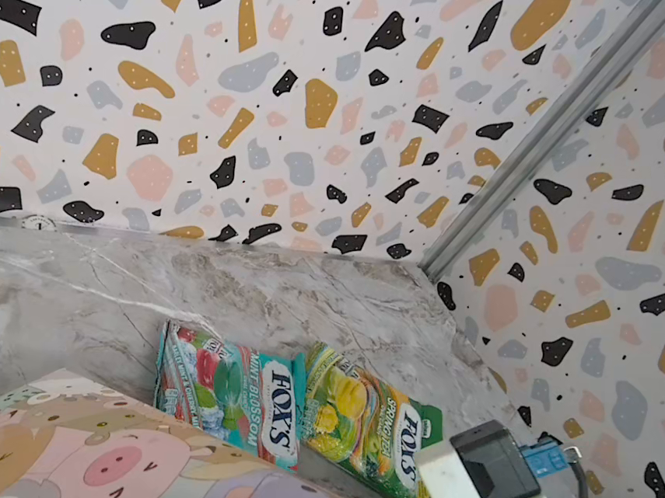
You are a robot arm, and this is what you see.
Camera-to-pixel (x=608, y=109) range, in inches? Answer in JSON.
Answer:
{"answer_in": 31.1}
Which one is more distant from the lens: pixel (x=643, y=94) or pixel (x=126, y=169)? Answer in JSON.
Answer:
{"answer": "pixel (x=643, y=94)"}
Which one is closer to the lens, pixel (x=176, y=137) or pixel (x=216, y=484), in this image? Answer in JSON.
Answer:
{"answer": "pixel (x=216, y=484)"}
